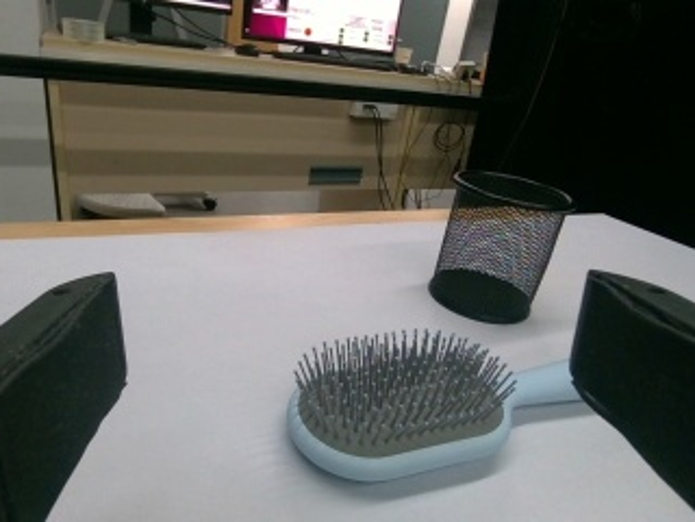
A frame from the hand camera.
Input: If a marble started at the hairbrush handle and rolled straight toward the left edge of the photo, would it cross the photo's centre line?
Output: Yes.
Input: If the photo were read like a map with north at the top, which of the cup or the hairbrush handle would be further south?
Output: The hairbrush handle.
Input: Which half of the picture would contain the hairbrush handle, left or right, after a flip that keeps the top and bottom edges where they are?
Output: Left.
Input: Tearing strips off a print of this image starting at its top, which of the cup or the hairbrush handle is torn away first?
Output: The cup.
